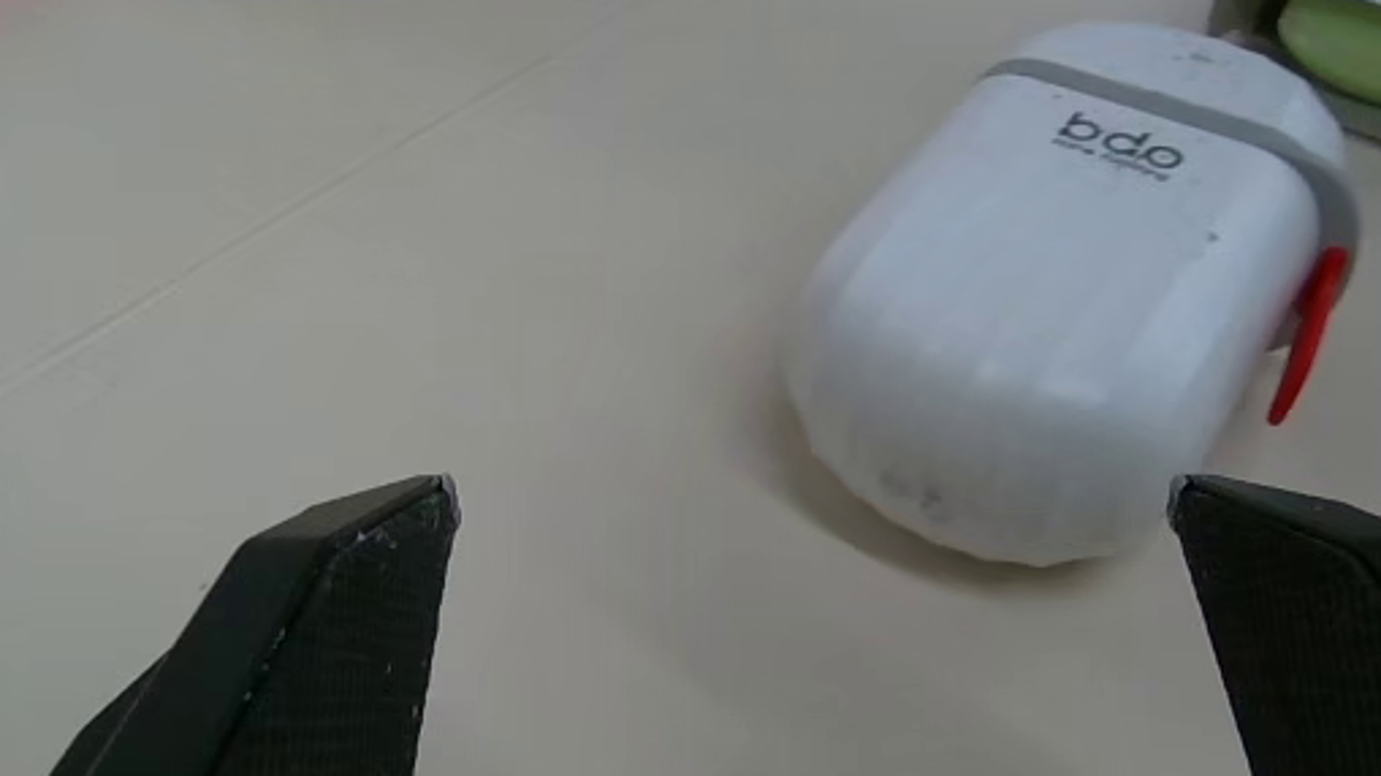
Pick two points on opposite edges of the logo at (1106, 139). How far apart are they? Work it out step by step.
Physical span ≈ 1.8 cm
Endpoints: (1065, 125), (1181, 165)
Span in pixels = √((1181 − 1065)² + (165 − 125)²) = 123 px
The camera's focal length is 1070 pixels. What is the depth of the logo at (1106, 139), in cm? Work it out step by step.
Depth = focal length × physical span ÷ span in pixels = 1070 × 1.8 ÷ 123 = 15.7 cm
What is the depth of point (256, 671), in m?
0.06
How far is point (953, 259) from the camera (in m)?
0.15
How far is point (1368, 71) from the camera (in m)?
0.23
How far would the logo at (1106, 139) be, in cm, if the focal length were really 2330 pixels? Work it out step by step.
Depth = focal length × physical span ÷ span in pixels = 2330 × 1.8 ÷ 123 = 34.1 cm
